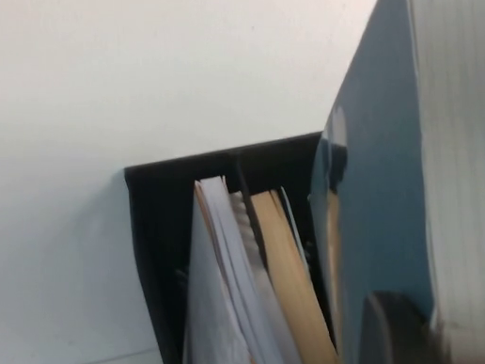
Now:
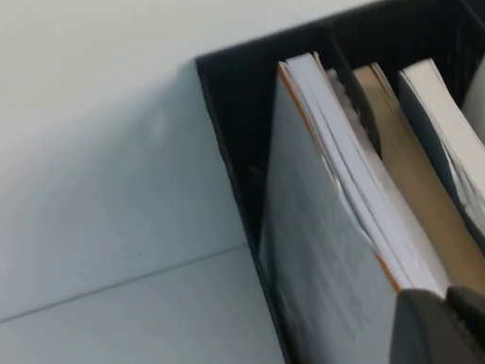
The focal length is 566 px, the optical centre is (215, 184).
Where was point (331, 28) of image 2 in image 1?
[240, 160]
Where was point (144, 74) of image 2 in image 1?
[80, 179]
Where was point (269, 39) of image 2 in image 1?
[188, 162]
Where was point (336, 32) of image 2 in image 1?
[244, 163]
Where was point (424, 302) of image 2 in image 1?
on the gripper
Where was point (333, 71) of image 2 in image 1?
[239, 193]
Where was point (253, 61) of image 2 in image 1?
[174, 179]
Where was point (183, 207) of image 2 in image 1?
[112, 302]
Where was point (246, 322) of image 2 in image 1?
out of view
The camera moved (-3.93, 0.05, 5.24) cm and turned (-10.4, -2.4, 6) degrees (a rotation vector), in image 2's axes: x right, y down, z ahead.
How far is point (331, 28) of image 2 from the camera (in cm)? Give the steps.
In image 1: (240, 160)
Lens distortion: small
Without the rotation = (240, 160) rotated by (10.4, 2.4, -6) degrees = (257, 51)
Shift in x = 257 − 331 = -74 px
Pixels from centre = 257 − 215 = 42 px
Depth = (focal length × move right − pixels from centre × move ahead) ÷ shift = (566 × (-3.93) − 42 × 5.24) ÷ (-74) = (-2224.38 − 220.08) ÷ (-74) = -2444.46 ÷ (-74) = 33.0 cm
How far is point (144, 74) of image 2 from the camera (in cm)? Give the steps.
In image 1: (80, 179)
Lens distortion: small
Without the rotation = (80, 179) rotated by (10.4, 2.4, -6) degrees = (98, 89)
Shift in x = 98 − 144 = -46 px
Pixels from centre = 98 − 215 = -117 px
Depth = (focal length × move right − pixels from centre × move ahead) ÷ shift = (566 × (-3.93) − (-117) × 5.24) ÷ (-46) = (-2224.38 − (-613.08)) ÷ (-46) = -1611.3 ÷ (-46) = 35.0 cm
